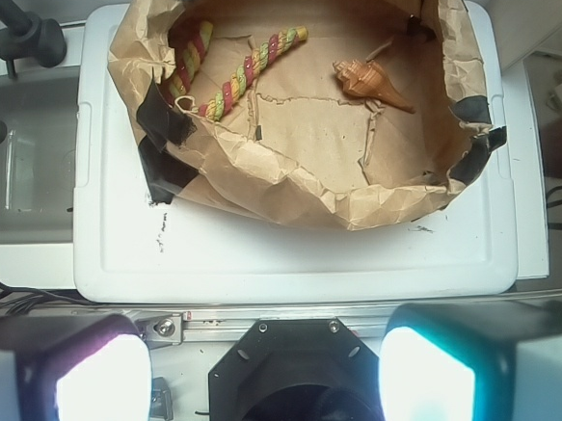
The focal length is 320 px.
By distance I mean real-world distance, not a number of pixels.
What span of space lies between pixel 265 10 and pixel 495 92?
9.36 inches

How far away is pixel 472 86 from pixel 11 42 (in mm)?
381

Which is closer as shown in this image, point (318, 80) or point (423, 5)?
point (423, 5)

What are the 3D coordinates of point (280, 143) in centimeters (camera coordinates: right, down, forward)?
(-0.1, -6.3, 29.9)

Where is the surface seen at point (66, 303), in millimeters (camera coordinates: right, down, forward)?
(-197, 86, 269)

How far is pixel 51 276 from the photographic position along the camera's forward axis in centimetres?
26.9

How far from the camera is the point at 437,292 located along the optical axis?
29.0 centimetres

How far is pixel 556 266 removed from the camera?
30.3cm

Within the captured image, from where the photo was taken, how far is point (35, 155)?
283 millimetres

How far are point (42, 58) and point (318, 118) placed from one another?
0.273 m

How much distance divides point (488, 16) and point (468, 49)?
0.165 metres

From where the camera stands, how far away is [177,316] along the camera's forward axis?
270 mm

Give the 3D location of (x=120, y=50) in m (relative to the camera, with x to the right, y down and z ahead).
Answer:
(-0.108, -0.109, 0.204)

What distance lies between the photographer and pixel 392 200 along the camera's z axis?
0.200 metres

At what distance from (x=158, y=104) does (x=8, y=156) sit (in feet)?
0.705

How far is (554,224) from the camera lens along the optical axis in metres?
0.308

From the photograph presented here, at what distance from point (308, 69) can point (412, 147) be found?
123mm

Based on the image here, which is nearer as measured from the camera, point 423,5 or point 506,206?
point 423,5

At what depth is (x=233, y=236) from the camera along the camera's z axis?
0.284 meters

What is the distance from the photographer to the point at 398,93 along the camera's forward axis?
30.0 cm
